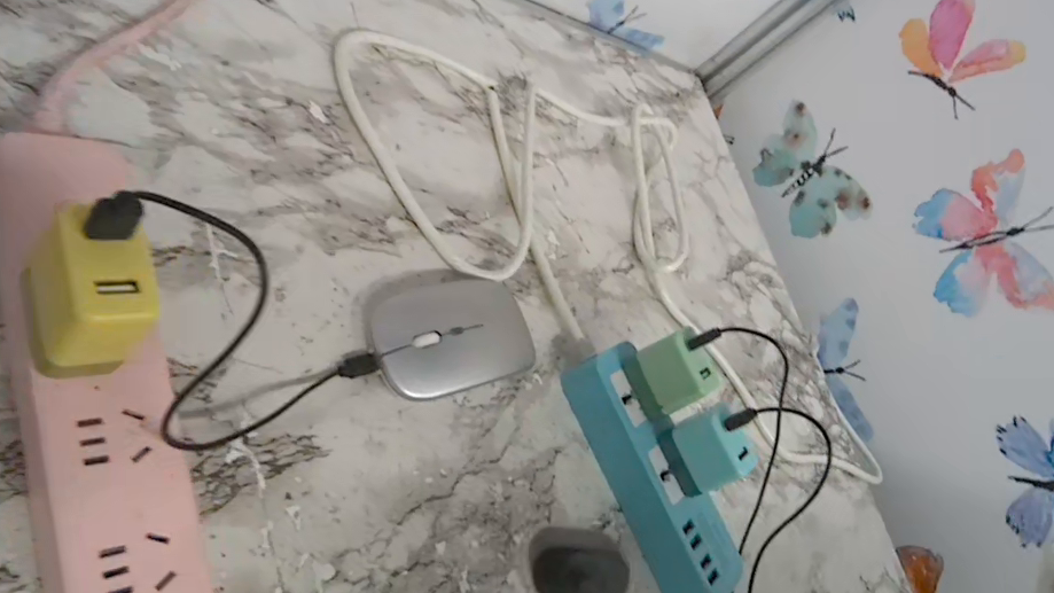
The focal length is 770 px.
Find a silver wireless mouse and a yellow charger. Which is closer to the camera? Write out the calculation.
Silver wireless mouse: pixel (447, 335), depth ≈ 41.3 cm
Yellow charger: pixel (92, 295), depth ≈ 23.8 cm
Compare the depths: 23.8 < 41.3
Closer to the camera: yellow charger
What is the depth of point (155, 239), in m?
0.339
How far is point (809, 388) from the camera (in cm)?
74.2
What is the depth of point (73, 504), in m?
0.251
